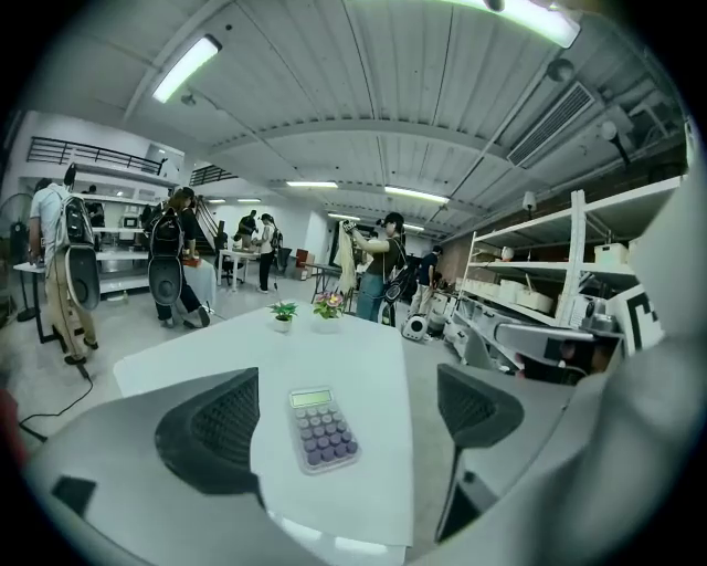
**Verify: the surface at column 303, row 334 has smaller depth from the camera than the surface at column 301, row 315.**
yes

**Using depth, how far is the calculator located at column 322, row 428 from the surface at column 466, row 199? In centimeters, please. A rough figure will do. Tell me briefly.**
Estimated: 439 cm.

**The calculator located at column 322, row 428 is how far from the camera? In centimeters, please. A rough figure will do. Tell me briefly.**
About 22 cm from the camera.

**How far off is the surface at column 402, row 142 from whoever took this picture? In centimeters, please. A rough figure will do. Answer in a sentence.**
Its depth is about 194 cm.

**Quick one: depth of the surface at column 487, row 203? In centimeters, please. A rough figure will do. Tell me briefly.**
282 cm from the camera.

